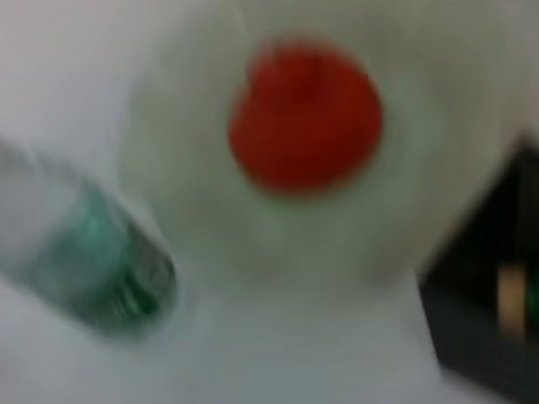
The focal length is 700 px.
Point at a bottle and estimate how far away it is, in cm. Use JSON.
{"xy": [51, 231], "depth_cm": 29.2}
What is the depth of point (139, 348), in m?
0.375
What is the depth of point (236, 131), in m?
0.386
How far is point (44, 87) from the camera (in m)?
0.497
